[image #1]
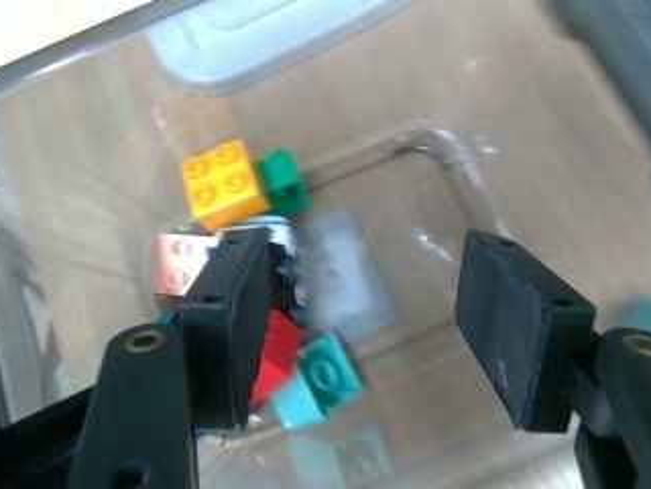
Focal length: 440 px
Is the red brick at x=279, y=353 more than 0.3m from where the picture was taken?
Nope.
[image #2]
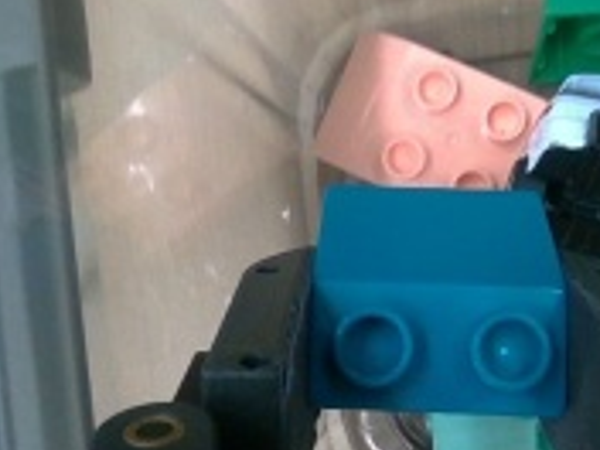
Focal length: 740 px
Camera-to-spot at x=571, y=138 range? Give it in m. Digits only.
0.129
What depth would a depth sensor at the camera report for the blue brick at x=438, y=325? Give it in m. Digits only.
0.093
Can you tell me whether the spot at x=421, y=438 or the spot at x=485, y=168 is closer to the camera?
spot at x=485, y=168
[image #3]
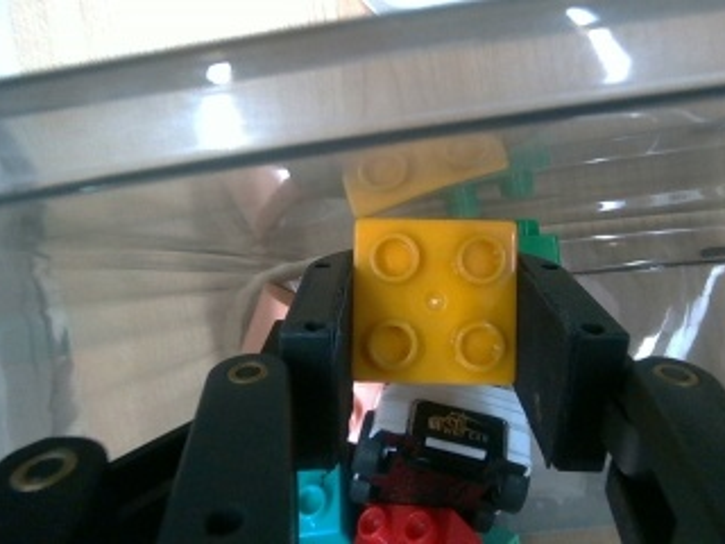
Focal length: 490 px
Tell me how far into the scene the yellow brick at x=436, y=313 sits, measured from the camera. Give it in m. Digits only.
0.102
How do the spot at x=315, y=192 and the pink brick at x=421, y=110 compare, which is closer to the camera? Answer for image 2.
pink brick at x=421, y=110
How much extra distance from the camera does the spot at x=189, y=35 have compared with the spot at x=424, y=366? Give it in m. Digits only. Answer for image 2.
0.105
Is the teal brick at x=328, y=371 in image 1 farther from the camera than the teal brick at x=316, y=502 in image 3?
Yep.
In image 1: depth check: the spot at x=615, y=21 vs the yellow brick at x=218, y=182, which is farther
yellow brick at x=218, y=182
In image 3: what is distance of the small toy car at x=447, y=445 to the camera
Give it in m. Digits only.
0.112
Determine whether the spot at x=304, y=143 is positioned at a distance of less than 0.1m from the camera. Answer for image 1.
Nope.
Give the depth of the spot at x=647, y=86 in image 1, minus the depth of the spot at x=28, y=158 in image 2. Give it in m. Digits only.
0.050
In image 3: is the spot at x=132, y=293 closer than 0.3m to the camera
Yep.
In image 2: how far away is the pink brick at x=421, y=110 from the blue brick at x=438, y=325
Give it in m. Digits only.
0.080
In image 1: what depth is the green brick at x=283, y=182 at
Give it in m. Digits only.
0.222
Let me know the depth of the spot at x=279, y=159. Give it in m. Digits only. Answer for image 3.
0.170
